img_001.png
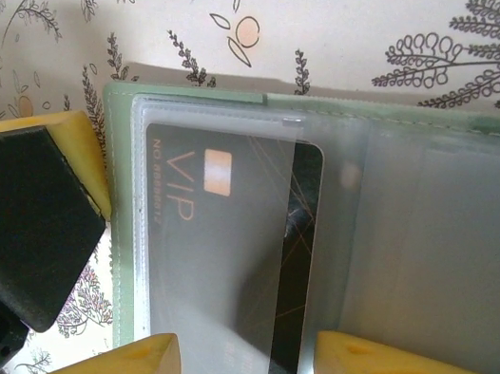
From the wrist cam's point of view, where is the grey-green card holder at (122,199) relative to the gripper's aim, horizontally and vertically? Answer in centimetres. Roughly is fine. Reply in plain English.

Correction is 4 centimetres to the left and 2 centimetres up.

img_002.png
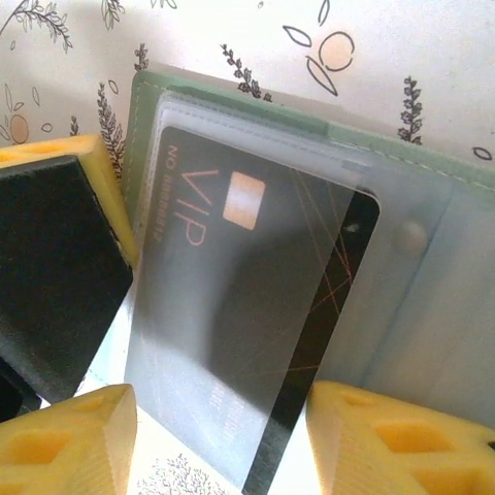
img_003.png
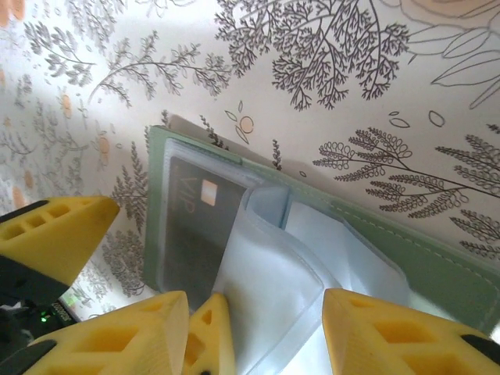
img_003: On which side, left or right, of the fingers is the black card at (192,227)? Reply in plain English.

That's left.

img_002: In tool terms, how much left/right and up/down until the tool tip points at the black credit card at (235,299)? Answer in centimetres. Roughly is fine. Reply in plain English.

The move is 0 centimetres to the right and 2 centimetres up.

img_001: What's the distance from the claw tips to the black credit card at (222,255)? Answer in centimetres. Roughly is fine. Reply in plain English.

The black credit card at (222,255) is 3 centimetres away.

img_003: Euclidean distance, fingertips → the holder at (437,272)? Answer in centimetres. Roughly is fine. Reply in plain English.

Roughly 6 centimetres.

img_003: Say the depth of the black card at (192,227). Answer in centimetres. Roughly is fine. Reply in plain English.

Estimated at 15 centimetres.

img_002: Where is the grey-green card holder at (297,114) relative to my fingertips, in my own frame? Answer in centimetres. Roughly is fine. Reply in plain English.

Shift 2 centimetres to the right, 6 centimetres up and 2 centimetres forward.

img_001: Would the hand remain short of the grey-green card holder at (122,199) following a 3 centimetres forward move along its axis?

yes

